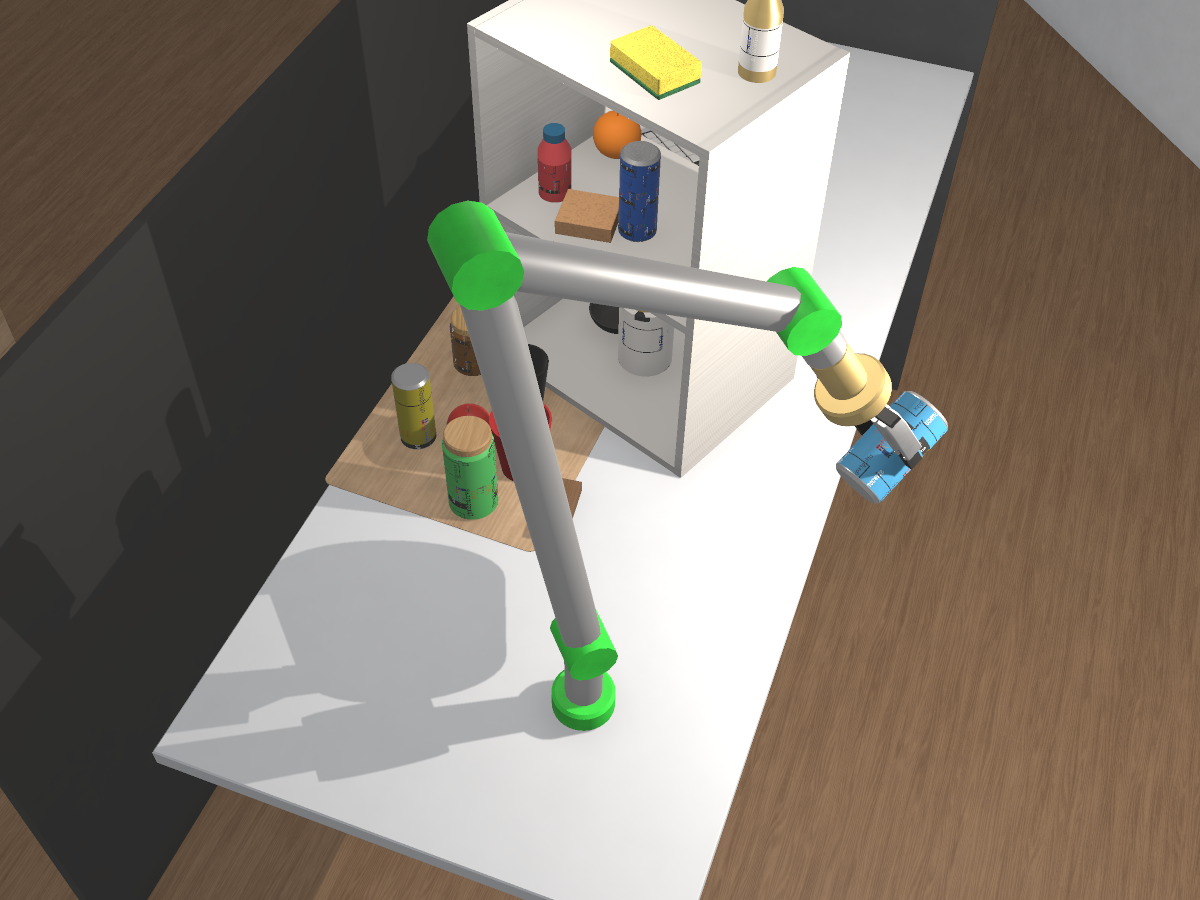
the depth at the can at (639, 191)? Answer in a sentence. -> It's about 1.75m away.
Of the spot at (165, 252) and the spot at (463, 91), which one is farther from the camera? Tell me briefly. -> Farther: the spot at (463, 91)
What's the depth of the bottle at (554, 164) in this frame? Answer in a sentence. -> It's roughly 1.83m from the lens.
